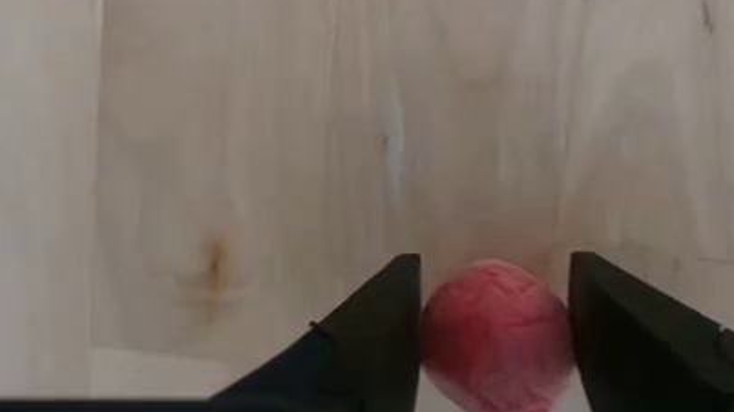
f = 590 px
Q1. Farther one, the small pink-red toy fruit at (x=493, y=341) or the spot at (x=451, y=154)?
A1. spot at (x=451, y=154)

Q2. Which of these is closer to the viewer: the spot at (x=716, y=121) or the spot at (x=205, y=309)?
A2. spot at (x=716, y=121)

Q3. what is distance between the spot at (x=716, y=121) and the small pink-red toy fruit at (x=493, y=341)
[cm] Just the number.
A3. 6.1

